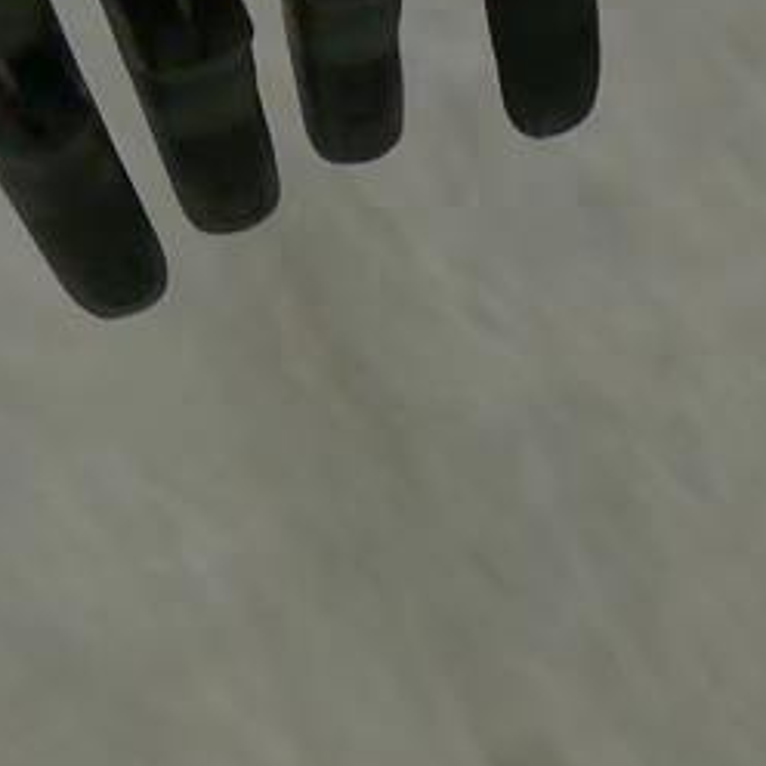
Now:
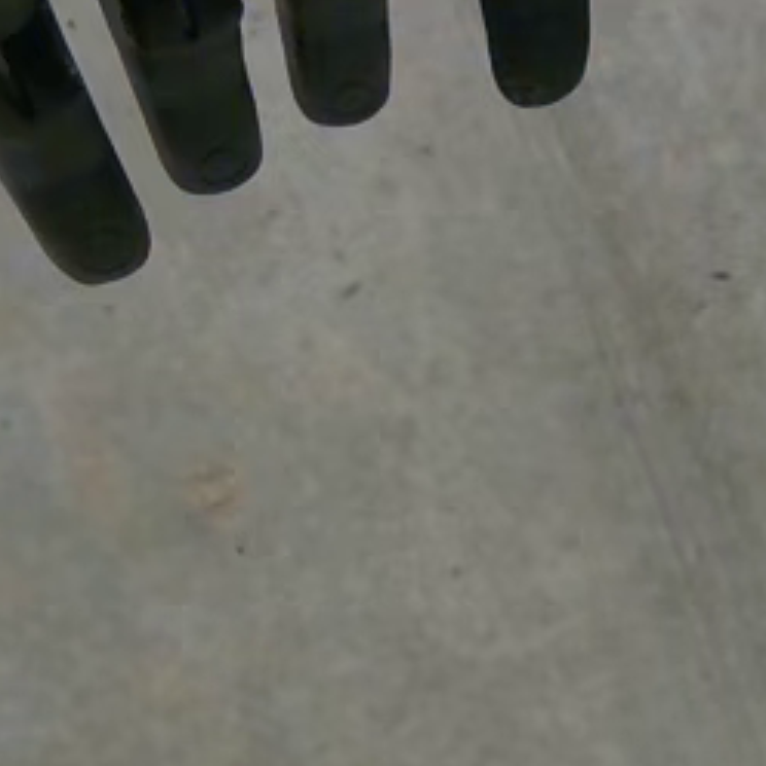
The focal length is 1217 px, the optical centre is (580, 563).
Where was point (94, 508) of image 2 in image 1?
out of view
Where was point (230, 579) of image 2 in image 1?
out of view
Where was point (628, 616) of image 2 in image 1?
[290, 591]
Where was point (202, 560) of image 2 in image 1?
out of view
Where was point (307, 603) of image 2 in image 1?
out of view
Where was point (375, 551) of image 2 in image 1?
out of view
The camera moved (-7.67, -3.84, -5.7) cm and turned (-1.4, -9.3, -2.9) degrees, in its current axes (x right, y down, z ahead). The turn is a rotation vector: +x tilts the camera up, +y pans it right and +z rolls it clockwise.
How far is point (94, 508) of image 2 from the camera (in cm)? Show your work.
Match in image 1: out of view, so can't triangulate
Estimated depth ≈ 66.2 cm
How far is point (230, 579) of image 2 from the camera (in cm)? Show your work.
Match in image 1: out of view, so can't triangulate
Estimated depth ≈ 67.7 cm
